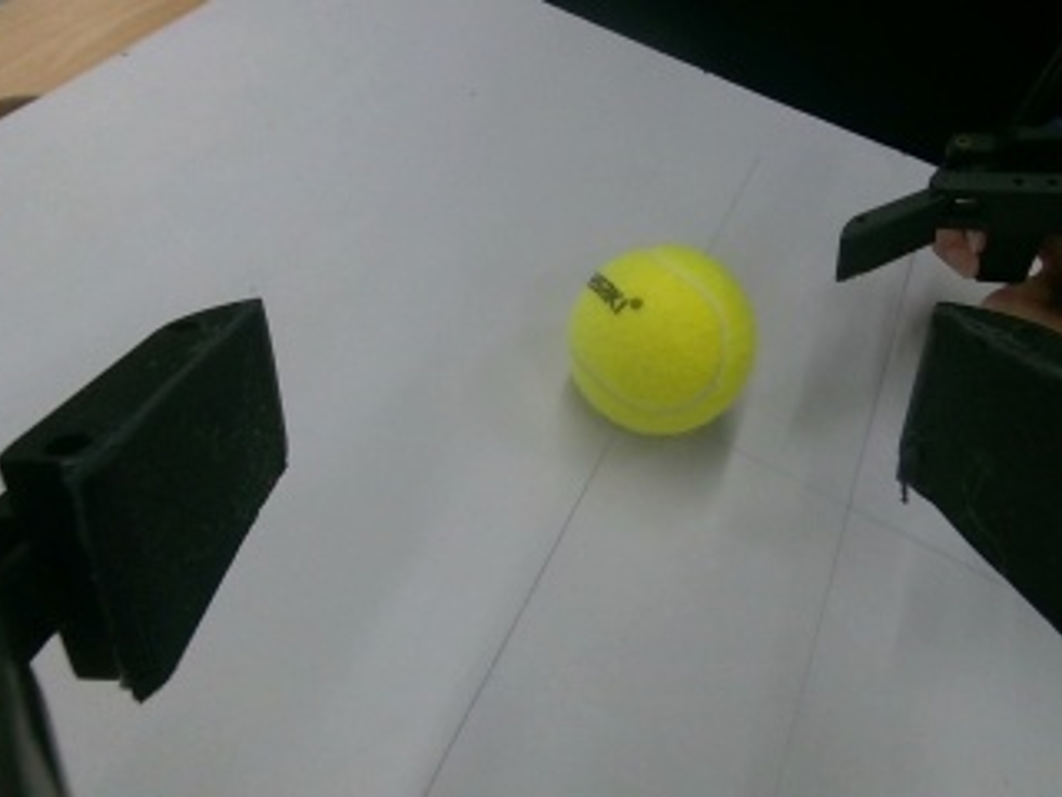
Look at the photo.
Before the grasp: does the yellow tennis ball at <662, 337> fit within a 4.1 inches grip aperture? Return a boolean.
True
